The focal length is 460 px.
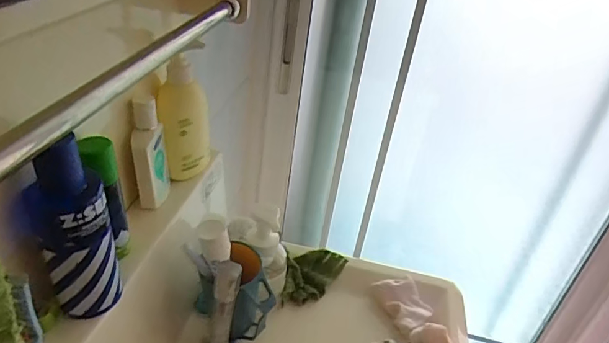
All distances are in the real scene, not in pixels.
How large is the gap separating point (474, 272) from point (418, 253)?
0.30 meters

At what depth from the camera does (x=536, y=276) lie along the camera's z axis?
1.19m

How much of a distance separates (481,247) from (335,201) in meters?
0.60

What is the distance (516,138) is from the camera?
1517 millimetres

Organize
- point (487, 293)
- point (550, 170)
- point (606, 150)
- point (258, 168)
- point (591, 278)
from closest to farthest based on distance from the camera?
point (606, 150), point (591, 278), point (258, 168), point (550, 170), point (487, 293)

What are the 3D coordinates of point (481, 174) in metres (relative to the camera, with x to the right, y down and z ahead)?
(0.593, 0.010, 1.554)

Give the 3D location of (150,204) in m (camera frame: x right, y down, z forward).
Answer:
(-0.178, 0.039, 0.518)

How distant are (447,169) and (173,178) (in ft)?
3.42

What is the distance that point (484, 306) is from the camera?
1.88 m

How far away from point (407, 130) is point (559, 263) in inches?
19.69

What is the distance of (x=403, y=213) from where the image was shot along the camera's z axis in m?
1.56

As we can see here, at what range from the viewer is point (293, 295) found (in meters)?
0.65

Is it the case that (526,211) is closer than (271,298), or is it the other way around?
(271,298)

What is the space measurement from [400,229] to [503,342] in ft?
1.54

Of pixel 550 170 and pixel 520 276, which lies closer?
pixel 520 276

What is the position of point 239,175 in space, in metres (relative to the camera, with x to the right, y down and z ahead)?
(-0.201, 0.013, 1.401)

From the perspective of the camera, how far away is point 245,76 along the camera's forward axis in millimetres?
1022

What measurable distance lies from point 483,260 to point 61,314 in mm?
1711

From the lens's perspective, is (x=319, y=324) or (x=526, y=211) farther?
(x=526, y=211)

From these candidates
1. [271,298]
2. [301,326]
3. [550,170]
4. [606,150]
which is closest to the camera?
[271,298]

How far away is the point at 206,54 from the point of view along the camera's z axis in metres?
0.96

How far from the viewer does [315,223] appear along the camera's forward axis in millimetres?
1859

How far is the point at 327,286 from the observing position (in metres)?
0.67
